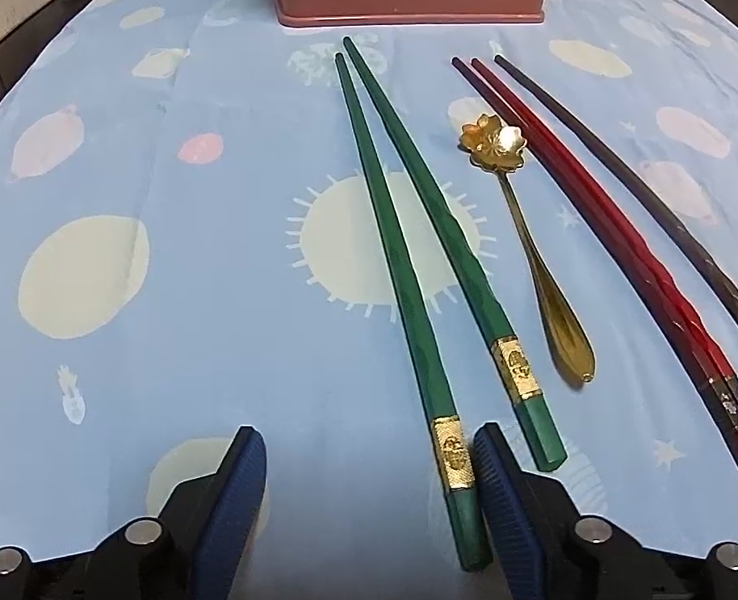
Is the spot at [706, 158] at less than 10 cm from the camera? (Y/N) N
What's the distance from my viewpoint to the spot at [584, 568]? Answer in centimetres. approximately 6.8 cm
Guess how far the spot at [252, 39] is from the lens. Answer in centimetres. approximately 25.6 cm
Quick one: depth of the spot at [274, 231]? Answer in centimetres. approximately 16.8 cm
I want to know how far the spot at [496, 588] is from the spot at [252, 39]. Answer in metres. approximately 0.286 m
